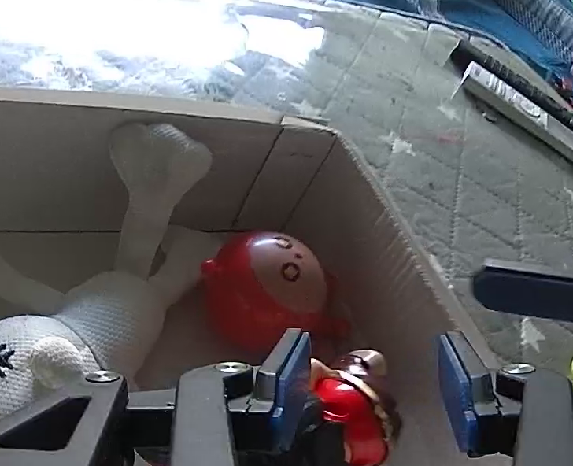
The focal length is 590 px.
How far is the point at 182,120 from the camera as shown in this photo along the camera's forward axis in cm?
23.3

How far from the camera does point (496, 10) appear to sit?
2.089 m

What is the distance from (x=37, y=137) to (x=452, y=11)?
1.888 metres

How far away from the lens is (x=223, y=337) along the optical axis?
0.783 ft

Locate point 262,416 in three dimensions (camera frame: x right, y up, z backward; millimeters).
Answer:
(-5, -33, -103)

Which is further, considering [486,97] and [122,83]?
[486,97]

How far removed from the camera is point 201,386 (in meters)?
0.102

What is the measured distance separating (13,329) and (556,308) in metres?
0.172

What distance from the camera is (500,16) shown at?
203.9cm

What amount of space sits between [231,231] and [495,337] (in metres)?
0.164

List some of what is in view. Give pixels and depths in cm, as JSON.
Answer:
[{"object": "white plush bone toy", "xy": [74, 319], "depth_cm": 18.5}, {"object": "quilted tabletop", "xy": [452, 153], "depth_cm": 45.4}, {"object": "cardboard box", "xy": [27, 153], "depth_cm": 21.5}, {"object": "red round-headed toy", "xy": [267, 283], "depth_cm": 21.8}, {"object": "figurine", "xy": [353, 409], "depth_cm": 18.9}]

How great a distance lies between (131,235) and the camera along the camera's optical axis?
8.95 inches

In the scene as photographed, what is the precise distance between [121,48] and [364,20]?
29.7 cm

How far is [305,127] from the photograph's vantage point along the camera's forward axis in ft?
0.863

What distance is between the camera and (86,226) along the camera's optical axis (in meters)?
0.260

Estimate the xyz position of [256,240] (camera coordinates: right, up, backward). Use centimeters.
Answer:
(-1.2, -0.3, -23.0)

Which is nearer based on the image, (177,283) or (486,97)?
(177,283)

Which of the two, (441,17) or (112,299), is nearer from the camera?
(112,299)
